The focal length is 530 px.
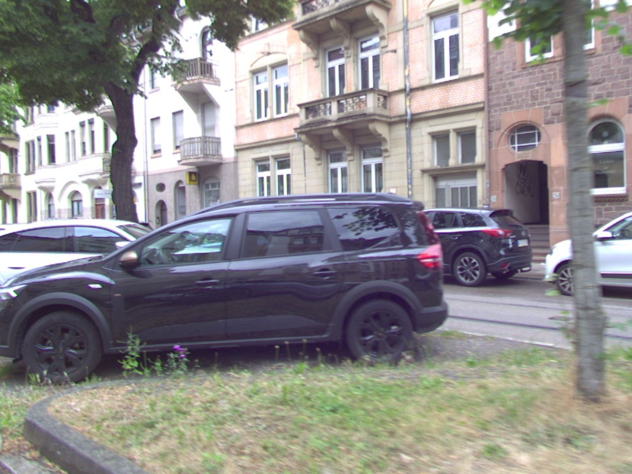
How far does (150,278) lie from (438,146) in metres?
13.6

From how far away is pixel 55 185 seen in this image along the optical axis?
124ft

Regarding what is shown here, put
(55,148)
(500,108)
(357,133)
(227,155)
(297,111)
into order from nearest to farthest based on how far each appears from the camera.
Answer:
(500,108)
(357,133)
(297,111)
(227,155)
(55,148)

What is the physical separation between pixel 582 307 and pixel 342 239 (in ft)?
16.6

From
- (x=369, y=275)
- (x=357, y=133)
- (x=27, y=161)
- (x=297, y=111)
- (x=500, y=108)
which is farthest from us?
(x=27, y=161)

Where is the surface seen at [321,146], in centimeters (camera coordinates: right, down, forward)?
(23, -330, 1963)

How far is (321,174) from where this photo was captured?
1974 centimetres

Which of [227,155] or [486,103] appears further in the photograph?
[227,155]

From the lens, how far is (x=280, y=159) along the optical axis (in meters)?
21.8

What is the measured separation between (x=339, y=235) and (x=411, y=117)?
1264 cm

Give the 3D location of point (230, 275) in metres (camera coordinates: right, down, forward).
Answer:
(-0.77, 0.34, 4.87)

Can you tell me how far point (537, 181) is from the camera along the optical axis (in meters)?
17.2

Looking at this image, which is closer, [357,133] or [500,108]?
[500,108]

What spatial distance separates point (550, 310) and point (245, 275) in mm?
5176

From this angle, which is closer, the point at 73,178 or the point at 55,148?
the point at 73,178

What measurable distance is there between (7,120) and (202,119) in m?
10.1

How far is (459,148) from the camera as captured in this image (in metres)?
16.1

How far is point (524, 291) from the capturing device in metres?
9.85

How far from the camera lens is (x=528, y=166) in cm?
1670

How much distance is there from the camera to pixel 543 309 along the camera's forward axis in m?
7.86

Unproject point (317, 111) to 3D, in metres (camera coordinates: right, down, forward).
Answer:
(0.08, -4.55, 19.52)

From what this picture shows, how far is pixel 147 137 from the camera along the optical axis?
29083 millimetres

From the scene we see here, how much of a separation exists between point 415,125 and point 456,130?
1480 millimetres
